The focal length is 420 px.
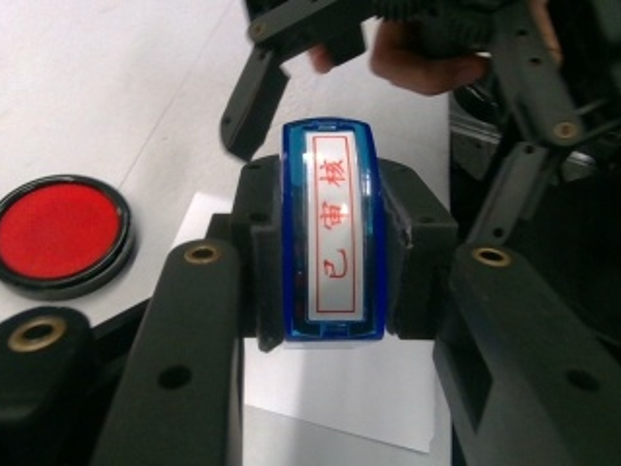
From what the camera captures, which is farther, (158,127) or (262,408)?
(158,127)

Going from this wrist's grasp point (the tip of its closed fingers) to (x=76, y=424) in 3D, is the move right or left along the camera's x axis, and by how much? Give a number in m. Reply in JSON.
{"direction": "left", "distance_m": 0.034}

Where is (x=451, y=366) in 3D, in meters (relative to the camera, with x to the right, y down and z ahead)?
(0.027, 0.025, 0.081)

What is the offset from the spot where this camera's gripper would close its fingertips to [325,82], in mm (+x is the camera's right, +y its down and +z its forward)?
(10, -112, 220)

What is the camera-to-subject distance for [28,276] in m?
0.187

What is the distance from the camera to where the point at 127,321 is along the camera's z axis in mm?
76

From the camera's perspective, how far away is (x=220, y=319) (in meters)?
0.063

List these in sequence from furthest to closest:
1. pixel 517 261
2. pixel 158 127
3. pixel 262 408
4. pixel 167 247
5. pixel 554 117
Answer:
pixel 158 127, pixel 167 247, pixel 262 408, pixel 554 117, pixel 517 261

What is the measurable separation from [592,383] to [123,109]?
28.5cm

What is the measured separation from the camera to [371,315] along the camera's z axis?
0.319 feet

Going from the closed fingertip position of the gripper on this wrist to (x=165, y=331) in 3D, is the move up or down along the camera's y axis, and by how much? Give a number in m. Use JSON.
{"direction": "down", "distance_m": 0.019}

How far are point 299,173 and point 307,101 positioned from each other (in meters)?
0.225

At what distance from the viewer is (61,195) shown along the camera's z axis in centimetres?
21.3

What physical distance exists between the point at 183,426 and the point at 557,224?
31.8cm

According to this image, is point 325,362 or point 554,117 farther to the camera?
point 325,362

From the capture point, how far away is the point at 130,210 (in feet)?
0.714

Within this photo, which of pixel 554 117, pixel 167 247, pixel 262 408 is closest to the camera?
pixel 554 117

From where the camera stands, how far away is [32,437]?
1.90 inches

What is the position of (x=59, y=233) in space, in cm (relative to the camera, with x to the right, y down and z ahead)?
(-12.4, 0.0, 20.2)

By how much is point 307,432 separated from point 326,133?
0.459 ft

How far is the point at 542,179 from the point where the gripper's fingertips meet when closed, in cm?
7.6

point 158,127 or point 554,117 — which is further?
point 158,127

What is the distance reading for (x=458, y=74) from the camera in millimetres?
193

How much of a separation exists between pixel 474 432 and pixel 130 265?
0.187 m

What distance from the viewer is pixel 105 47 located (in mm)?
299

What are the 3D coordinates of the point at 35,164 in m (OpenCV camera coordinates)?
(-0.157, -0.040, 0.234)

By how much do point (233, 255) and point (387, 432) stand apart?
0.152 metres
